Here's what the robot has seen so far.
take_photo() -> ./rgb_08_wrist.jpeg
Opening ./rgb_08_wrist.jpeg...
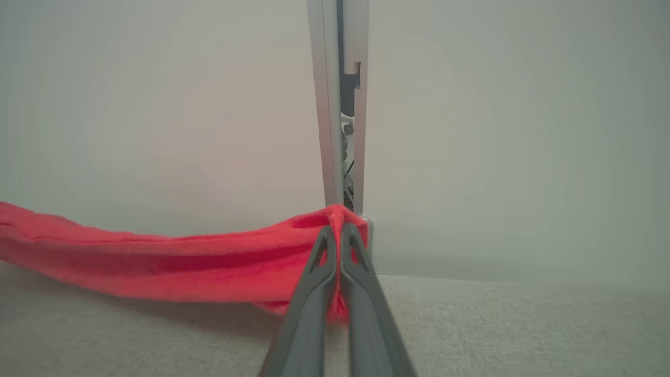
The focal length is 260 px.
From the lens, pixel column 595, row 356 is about 16.3 cm away.
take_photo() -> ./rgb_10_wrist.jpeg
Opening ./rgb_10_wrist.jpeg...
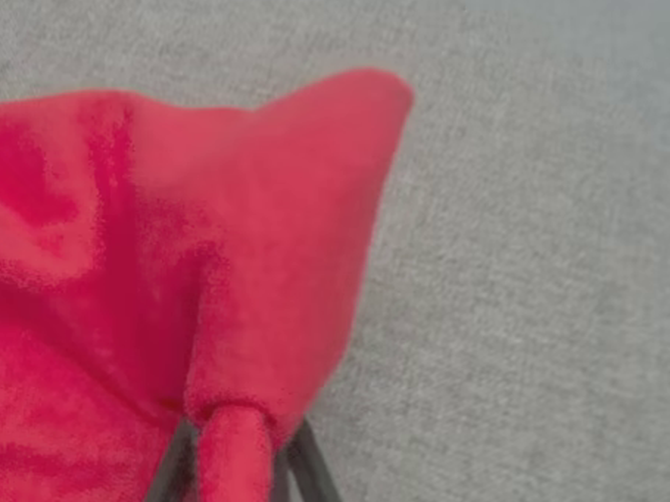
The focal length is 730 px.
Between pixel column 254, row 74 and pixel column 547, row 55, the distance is 7.8 cm.
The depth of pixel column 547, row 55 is 20.7 cm.
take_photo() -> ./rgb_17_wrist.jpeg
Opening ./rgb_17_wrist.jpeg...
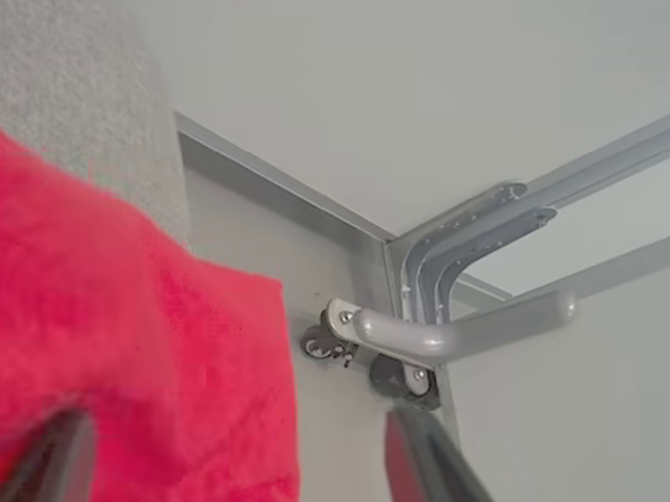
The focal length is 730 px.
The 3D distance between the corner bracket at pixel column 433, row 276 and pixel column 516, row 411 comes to 20.1 cm.
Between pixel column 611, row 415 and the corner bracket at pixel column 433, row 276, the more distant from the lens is the corner bracket at pixel column 433, row 276.
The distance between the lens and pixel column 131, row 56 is 25.6 cm.
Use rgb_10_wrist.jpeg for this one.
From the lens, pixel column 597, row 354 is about 13.5 cm away.
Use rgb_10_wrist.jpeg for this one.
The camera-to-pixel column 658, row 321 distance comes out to 14.2 cm.
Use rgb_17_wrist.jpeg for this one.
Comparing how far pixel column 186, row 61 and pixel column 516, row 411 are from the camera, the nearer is pixel column 186, row 61.
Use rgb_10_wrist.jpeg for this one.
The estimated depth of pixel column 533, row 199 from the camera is 16.2 cm.
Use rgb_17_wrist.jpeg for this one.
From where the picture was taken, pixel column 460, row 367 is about 81.3 cm away.
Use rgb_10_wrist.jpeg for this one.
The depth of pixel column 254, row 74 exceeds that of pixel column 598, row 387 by 5.2 cm.
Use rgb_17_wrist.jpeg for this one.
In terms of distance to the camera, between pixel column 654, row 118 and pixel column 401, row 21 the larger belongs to pixel column 654, row 118.
